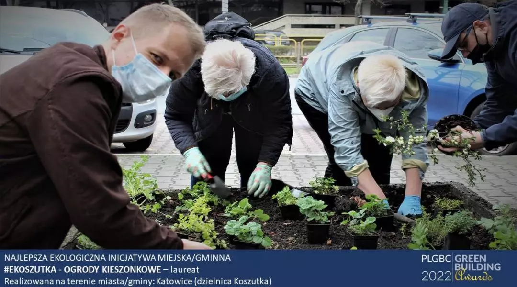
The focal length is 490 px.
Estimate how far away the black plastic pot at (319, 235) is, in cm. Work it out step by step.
Edges: (306, 233), (329, 233)
True size ~ 10.0 cm
Size in the image = 329 - 306 = 23 px
Depth = focal length * true size / size in the image = 490 * 10.0 / 23 = 213.0 cm
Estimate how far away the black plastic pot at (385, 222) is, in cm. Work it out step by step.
Edges: (388, 209), (388, 231)
True size ~ 10.4 cm
Size in the image = 231 - 209 = 22 px
Depth = focal length * true size / size in the image = 490 * 10.4 / 22 = 231.6 cm
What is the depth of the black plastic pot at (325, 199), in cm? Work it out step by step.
Edges: (309, 194), (335, 197)
True size ~ 14.5 cm
Size in the image = sqrt((335 - 309)**2 + (197 - 194)**2) = 26 px
Depth = focal length * true size / size in the image = 490 * 14.5 / 26 = 273.3 cm
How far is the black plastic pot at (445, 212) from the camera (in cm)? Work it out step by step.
Edges: (435, 210), (461, 210)
True size ~ 13.3 cm
Size in the image = 461 - 435 = 26 px
Depth = focal length * true size / size in the image = 490 * 13.3 / 26 = 250.7 cm
